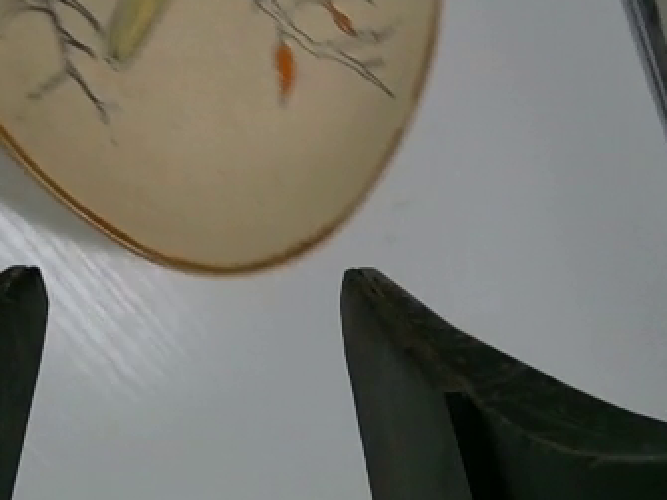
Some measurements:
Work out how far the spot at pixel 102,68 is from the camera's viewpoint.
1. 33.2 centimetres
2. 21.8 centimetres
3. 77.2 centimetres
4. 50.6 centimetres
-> 2. 21.8 centimetres
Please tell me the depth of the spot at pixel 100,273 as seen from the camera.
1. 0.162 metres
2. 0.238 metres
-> 2. 0.238 metres
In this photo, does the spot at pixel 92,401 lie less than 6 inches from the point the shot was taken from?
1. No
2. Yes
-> 1. No
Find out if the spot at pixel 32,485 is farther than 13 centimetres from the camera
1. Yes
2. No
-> 1. Yes
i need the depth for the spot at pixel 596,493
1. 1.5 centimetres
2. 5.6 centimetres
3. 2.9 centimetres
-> 2. 5.6 centimetres
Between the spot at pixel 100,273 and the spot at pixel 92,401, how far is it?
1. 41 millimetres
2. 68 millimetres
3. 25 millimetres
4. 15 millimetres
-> 1. 41 millimetres
